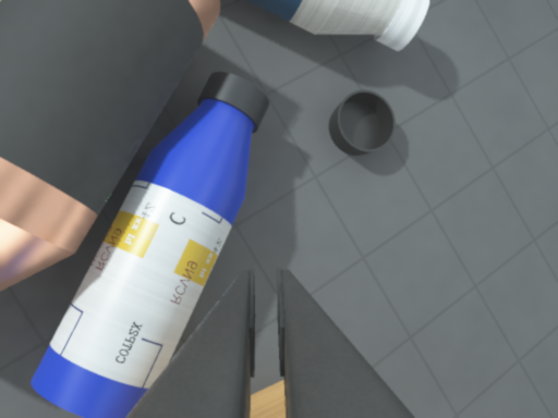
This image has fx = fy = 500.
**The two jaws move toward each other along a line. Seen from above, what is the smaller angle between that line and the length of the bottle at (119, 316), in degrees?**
About 65°.

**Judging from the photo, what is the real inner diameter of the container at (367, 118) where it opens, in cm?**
About 3.0 cm.

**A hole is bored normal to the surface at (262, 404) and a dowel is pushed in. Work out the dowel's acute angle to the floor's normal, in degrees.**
About 90°.

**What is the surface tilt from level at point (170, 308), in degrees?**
About 33°.

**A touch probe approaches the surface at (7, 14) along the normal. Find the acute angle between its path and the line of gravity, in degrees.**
About 38°.

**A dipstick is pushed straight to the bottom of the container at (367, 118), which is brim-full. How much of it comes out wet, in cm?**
About 1.2 cm.

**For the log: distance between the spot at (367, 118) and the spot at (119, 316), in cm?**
About 16.2 cm.

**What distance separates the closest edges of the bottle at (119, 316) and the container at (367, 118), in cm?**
About 3.8 cm.

